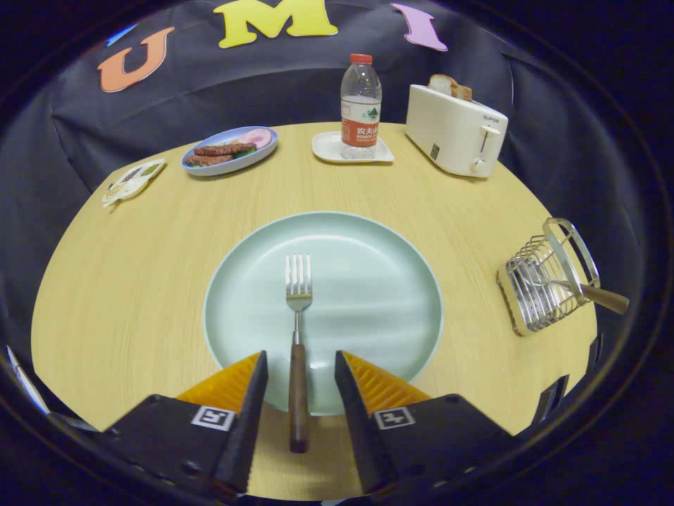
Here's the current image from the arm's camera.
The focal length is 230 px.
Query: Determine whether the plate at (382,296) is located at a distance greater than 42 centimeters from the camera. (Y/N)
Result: N
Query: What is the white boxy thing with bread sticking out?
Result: It is a toaster.
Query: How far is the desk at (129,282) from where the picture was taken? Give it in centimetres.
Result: about 20.1 centimeters
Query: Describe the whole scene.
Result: A light wooden table holds a large pale green plate with a wooden-handled fork on it, in front of two gripper fingers. Behind it are a plate of food, a bottle on a white dish and a toaster with bread, with a metal wire basket on the right. Dark fabric with colourful letters hangs in the background.
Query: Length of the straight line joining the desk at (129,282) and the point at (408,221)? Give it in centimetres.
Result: about 38.3 centimeters
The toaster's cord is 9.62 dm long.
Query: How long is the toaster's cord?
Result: 9.62 dm
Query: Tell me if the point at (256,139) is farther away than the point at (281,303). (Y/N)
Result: Y
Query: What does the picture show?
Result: A robot gripper is over a table set with a fork on a plate, a bottle, a toaster and other dishes.
